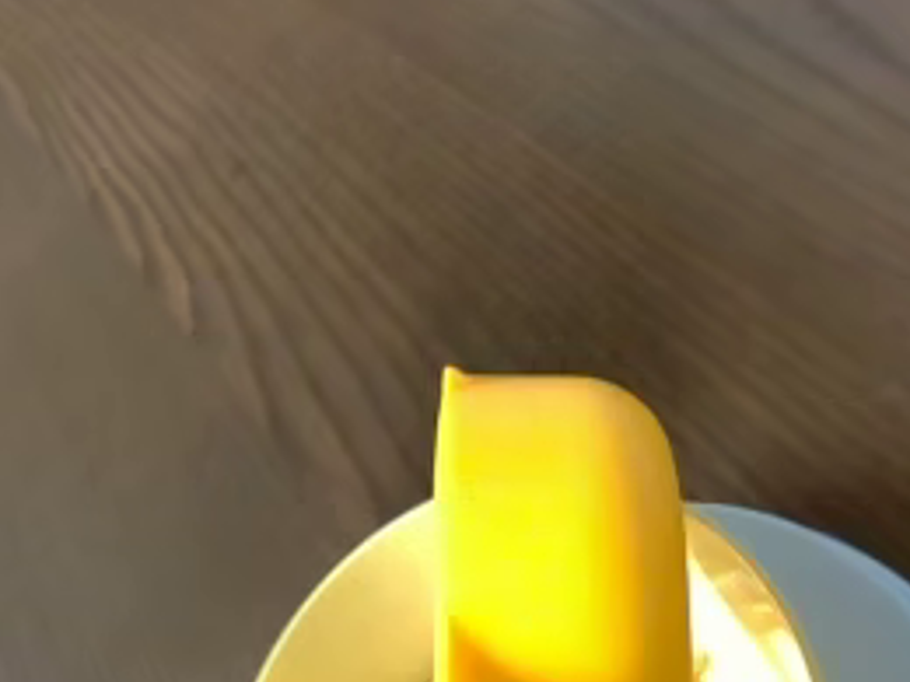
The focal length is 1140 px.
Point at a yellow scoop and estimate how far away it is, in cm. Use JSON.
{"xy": [565, 620], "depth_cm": 12.9}
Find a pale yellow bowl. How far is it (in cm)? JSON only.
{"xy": [355, 655], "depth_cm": 24.7}
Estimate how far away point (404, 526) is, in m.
0.24
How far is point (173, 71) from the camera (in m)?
0.57
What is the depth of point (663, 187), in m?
0.36
